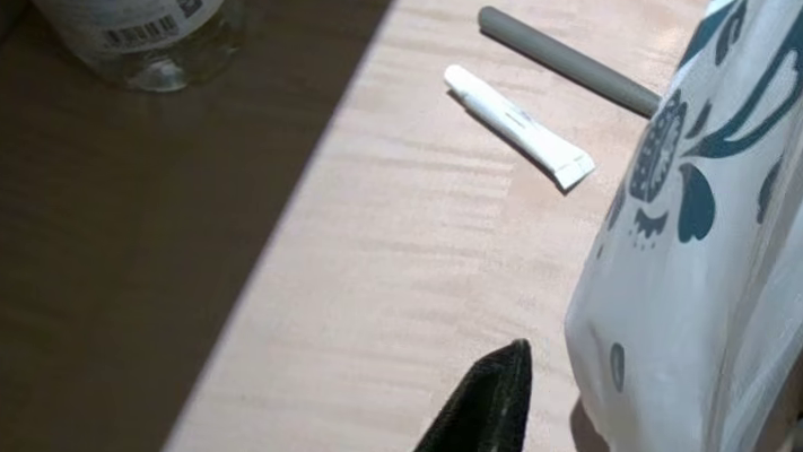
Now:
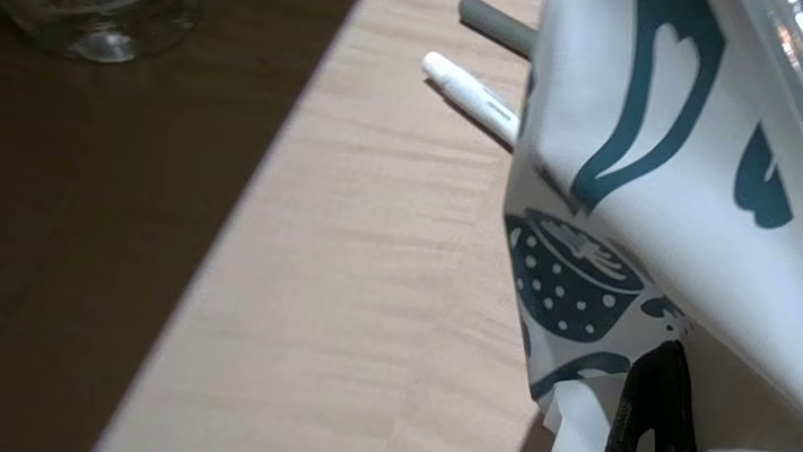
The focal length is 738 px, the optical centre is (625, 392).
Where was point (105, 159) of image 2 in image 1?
[164, 183]
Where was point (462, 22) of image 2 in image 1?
[482, 31]
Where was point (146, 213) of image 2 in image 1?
[200, 231]
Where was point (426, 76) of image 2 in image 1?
[448, 88]
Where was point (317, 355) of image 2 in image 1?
[354, 358]
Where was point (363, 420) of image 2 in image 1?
[394, 418]
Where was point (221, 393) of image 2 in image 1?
[270, 395]
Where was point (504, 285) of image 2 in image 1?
[523, 288]
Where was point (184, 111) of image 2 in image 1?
[231, 133]
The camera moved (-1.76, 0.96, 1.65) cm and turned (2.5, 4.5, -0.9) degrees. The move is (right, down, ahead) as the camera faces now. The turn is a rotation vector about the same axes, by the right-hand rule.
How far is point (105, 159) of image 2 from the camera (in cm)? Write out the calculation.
Match in image 1: (164, 183)
Lens distortion: small
With the camera's turn undone = (164, 183) rotated by (-2.5, -4.5, 0.9) degrees = (89, 199)
Shift in y = 199 − 159 = 40 px
Pixels from centre = 199 − 392 = -193 px
Depth = (focal length × move down − pixels from centre × move ahead) / shift = (738 × 0.96 − (-193) × 1.65) / 40 = (708.48 − (-318.45)) / 40 = 1026.93 / 40 = 25.7 cm
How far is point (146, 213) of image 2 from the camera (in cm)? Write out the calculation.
Match in image 1: (200, 231)
Lens distortion: small
With the camera's turn undone = (200, 231) rotated by (-2.5, -4.5, 0.9) degrees = (126, 250)
Shift in y = 250 − 213 = 37 px
Pixels from centre = 250 − 392 = -142 px
Depth = (focal length × move down − pixels from centre × move ahead) / shift = (738 × 0.96 − (-142) × 1.65) / 37 = (708.48 − (-234.3)) / 37 = 942.78 / 37 = 25.5 cm
